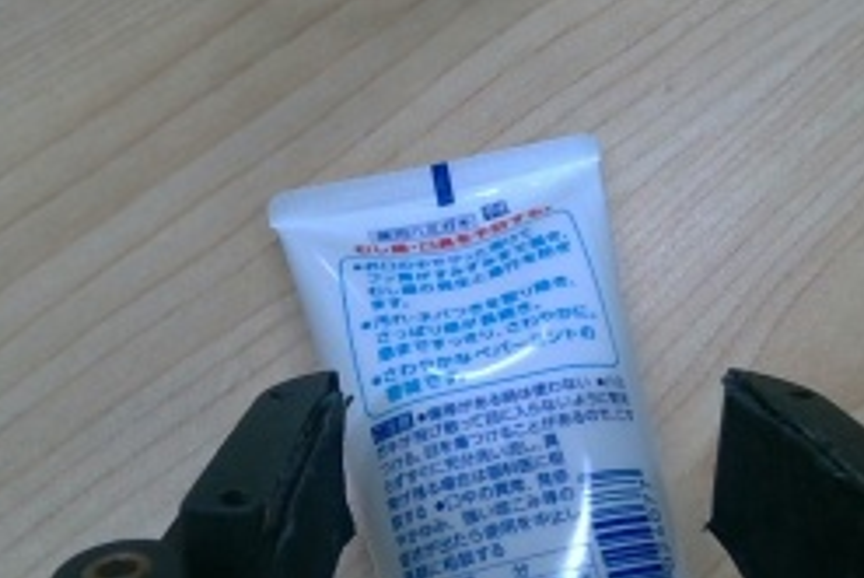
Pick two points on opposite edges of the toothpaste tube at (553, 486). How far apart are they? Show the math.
Physical size ≈ 4.3 cm
Edges: (365, 529), (655, 464)
Size in pixels = √((655 - 365)² + (529 - 464)²) = 297 px
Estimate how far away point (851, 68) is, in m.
0.153
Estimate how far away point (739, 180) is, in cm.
14.8
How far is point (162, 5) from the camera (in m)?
0.160
